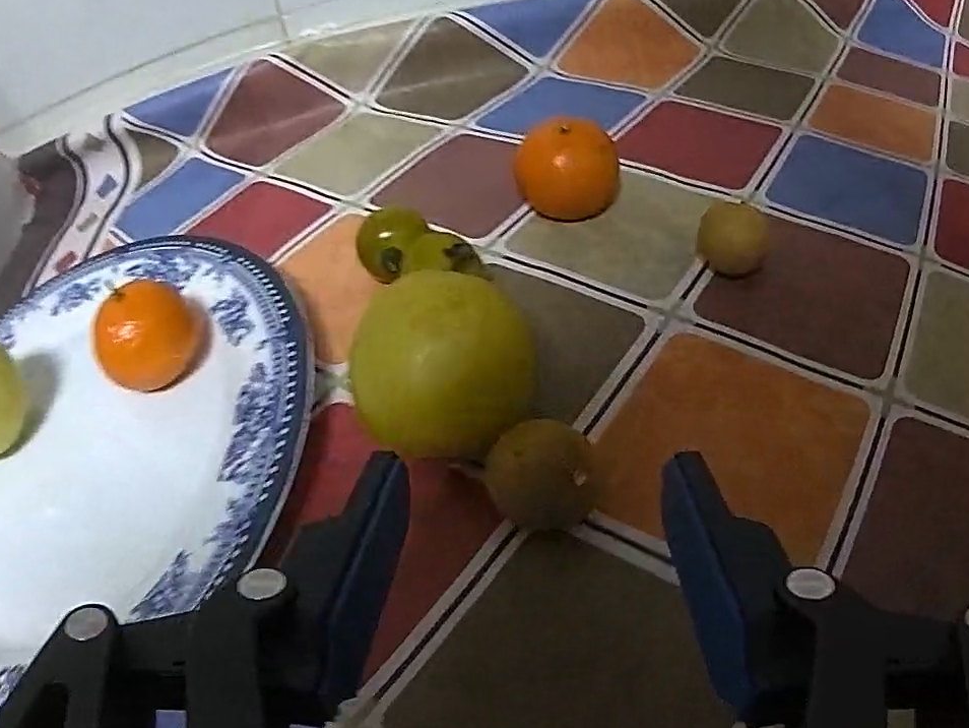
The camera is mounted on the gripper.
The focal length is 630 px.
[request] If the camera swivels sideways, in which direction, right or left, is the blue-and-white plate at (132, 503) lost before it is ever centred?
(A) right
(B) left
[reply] (A) right
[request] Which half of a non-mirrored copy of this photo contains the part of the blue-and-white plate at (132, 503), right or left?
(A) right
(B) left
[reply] (B) left
